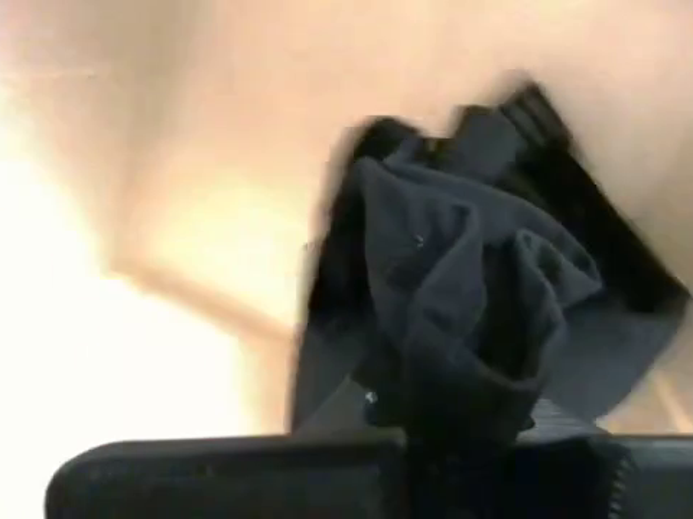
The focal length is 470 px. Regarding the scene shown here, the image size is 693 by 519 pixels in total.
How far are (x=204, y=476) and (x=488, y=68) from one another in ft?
0.78

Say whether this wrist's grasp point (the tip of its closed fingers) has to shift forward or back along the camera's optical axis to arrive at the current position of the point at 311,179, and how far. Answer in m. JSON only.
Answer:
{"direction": "forward", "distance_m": 0.163}

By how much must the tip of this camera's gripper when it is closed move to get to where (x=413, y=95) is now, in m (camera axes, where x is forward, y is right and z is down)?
(0.135, 0.016, -0.105)

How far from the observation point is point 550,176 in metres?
0.22

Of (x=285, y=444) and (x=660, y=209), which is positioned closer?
(x=285, y=444)

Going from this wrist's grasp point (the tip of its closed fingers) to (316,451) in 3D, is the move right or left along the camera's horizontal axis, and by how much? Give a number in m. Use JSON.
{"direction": "left", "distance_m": 0.022}

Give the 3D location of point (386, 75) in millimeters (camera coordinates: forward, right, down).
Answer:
(242, 21, -96)

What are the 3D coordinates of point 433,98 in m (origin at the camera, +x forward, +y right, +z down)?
(0.240, 0.046, -0.084)

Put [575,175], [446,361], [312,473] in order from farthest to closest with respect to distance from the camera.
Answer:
1. [575,175]
2. [446,361]
3. [312,473]

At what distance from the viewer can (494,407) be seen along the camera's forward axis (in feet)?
0.21

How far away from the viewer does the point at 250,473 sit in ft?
0.12

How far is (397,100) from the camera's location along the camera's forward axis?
245 mm

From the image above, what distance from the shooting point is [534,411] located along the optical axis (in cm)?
6.4

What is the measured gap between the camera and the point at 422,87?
0.24 m

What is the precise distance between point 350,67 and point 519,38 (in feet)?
0.28

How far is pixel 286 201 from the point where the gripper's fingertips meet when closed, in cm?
18.8

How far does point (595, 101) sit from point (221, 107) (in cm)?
19.9

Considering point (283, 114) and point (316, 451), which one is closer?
point (316, 451)

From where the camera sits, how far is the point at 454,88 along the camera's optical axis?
237 millimetres

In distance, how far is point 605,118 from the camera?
22.5cm

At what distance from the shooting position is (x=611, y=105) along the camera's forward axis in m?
0.22

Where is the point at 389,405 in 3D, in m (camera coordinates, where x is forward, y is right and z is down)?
(0.066, 0.006, 0.021)

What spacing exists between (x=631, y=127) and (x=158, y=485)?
259 mm

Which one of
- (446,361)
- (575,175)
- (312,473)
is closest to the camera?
(312,473)

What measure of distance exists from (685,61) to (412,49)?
0.429ft

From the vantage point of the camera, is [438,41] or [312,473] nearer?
[312,473]

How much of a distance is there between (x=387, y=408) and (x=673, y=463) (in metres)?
0.04
